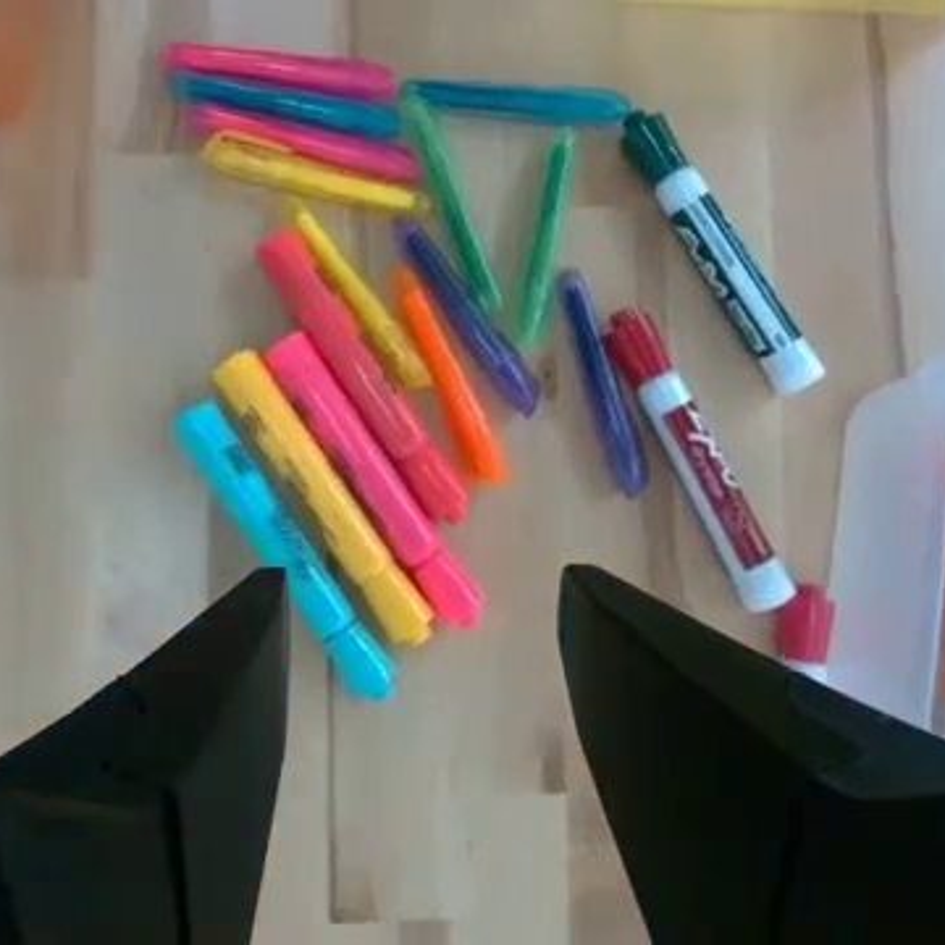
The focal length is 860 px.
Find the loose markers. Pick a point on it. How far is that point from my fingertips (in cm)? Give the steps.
Where the fingertips would meet: at (440, 611), depth ≈ 10.9 cm
Loose markers: at (342, 500), depth ≈ 30.0 cm
Forward = object depth - fingertip depth = 30.0 - 10.9 = 19.1 cm
Right of the fingertips ≈ -1.6 cm
Down from the fingertips ≈ -0.7 cm
Distance = √(forward² + right² + down²) = √(19.1² + (-1.6)² + (-0.7)²) = 19.2 cm
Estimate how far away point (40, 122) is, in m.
0.319
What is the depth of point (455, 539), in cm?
31.6
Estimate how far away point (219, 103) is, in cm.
31.9
